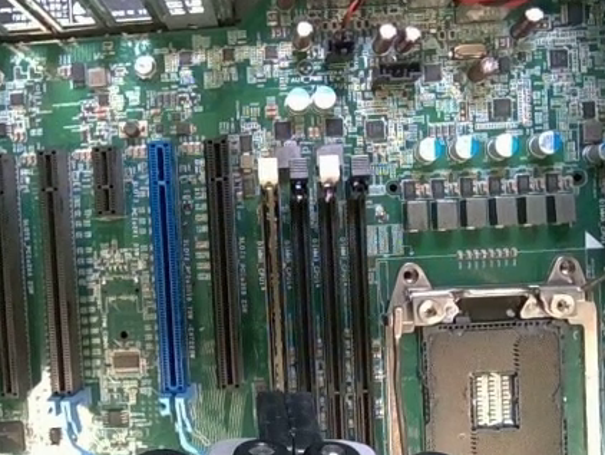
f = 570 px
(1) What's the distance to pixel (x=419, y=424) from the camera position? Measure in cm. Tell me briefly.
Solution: About 21.2 centimetres.
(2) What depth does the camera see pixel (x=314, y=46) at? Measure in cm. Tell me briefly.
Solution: Depth: 21.2 centimetres.
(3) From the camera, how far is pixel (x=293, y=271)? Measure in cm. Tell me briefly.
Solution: 20.9 centimetres, roughly.
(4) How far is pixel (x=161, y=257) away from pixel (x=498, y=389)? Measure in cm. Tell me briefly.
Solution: Roughly 13.3 centimetres in a straight line.
